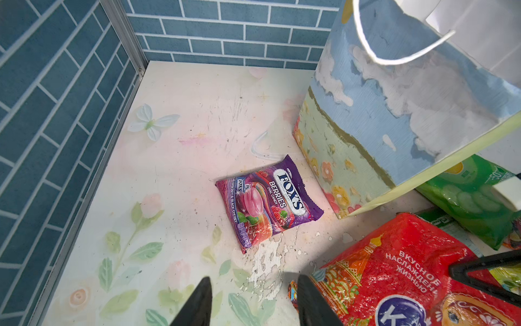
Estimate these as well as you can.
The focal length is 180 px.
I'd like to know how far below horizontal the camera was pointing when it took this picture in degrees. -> approx. 59 deg
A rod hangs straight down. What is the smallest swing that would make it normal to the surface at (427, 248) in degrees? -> approx. 25 deg
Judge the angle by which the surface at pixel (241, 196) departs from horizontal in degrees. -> approx. 7 deg
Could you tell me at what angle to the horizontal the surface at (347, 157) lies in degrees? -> approx. 89 deg
